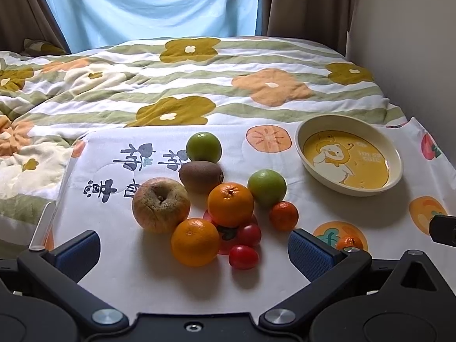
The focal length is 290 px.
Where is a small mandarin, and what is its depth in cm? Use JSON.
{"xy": [283, 216], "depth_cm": 35.9}
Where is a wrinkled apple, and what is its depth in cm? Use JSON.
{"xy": [160, 205], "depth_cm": 34.5}
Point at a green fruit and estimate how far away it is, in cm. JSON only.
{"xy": [204, 147], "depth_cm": 44.6}
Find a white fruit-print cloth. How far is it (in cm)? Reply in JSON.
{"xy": [160, 286], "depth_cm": 32.4}
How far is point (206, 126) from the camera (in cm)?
55.6
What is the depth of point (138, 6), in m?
1.52
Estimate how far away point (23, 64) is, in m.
1.25
